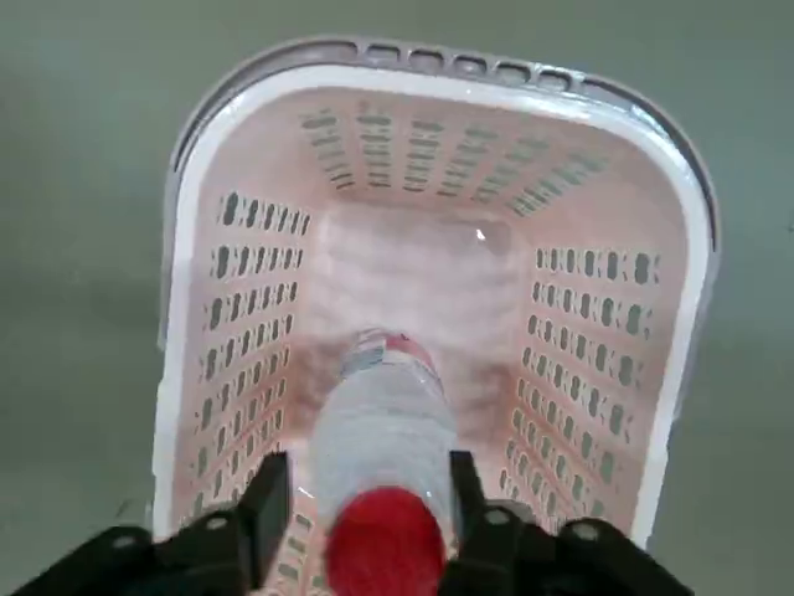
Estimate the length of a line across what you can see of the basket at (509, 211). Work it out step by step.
True size: about 19.6 cm
Opposite edges: (163, 309), (694, 333)
Apparent size = sqrt((694 - 163)^2 + (333 - 309)^2) = 532 px
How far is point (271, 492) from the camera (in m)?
0.13
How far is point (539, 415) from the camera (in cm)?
29.2
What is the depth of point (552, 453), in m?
0.27
